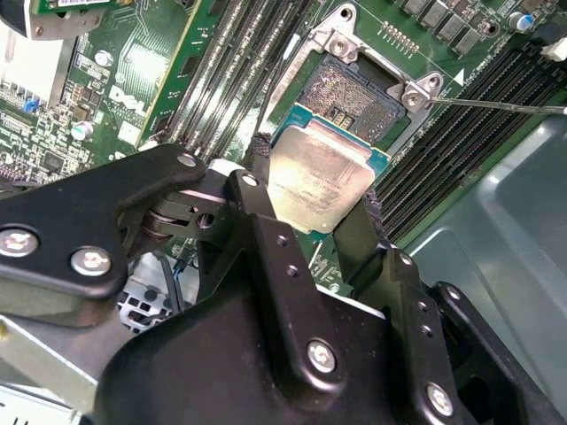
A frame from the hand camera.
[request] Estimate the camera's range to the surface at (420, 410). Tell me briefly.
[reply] The surface at (420, 410) sits 2.5 inches from the camera.
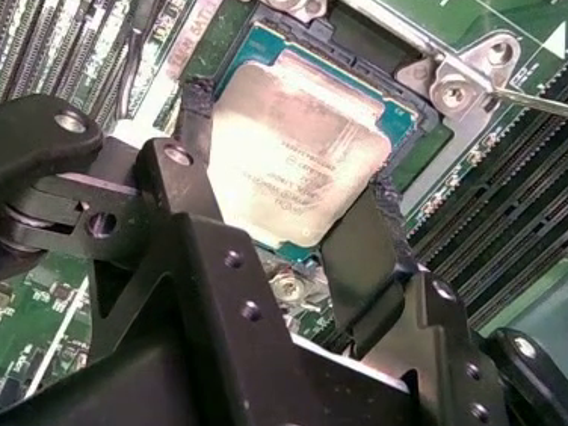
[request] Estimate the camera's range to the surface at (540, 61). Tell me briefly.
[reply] The surface at (540, 61) sits 5.7 inches from the camera.
